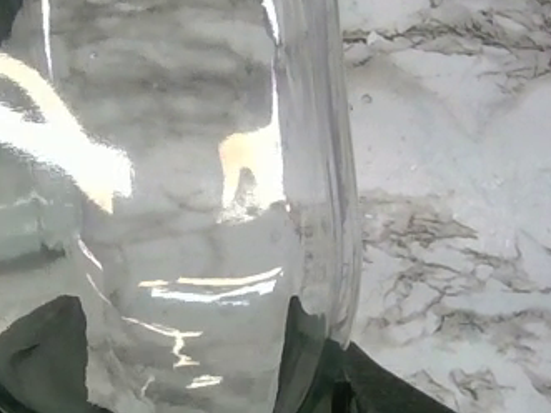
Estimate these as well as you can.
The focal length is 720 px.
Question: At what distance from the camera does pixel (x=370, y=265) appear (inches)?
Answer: 16.7 inches.

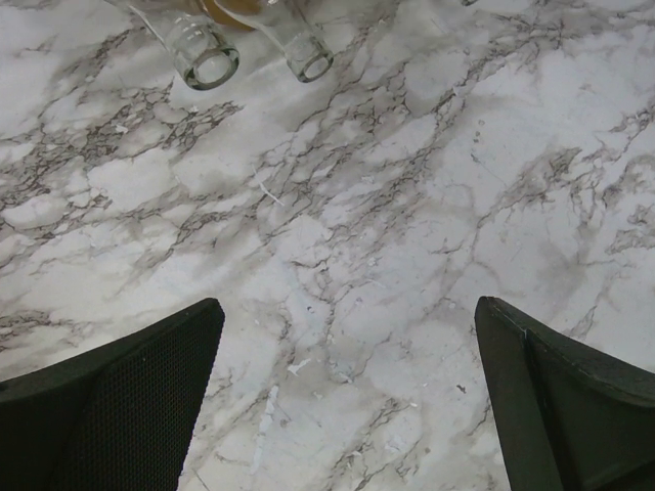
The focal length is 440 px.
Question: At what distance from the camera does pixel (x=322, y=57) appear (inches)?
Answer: 11.8 inches.

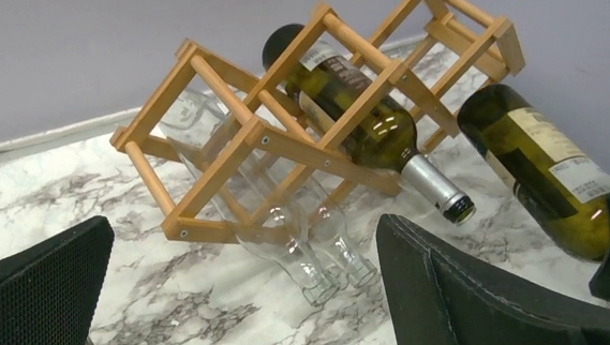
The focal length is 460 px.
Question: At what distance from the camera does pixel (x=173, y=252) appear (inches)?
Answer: 21.2 inches.

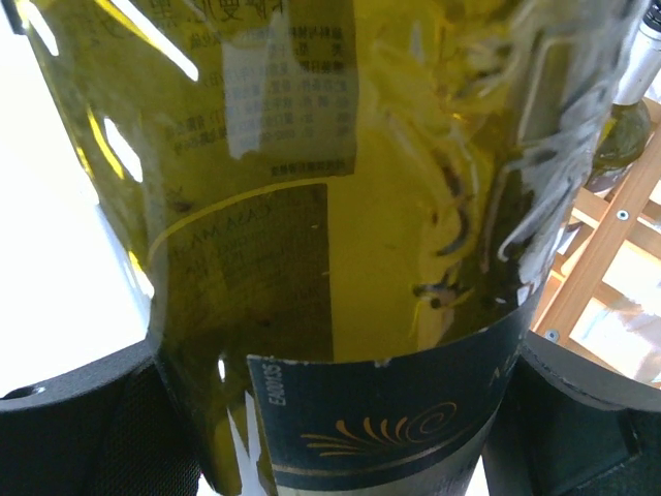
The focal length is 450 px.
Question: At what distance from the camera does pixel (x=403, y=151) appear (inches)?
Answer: 2.2 inches.

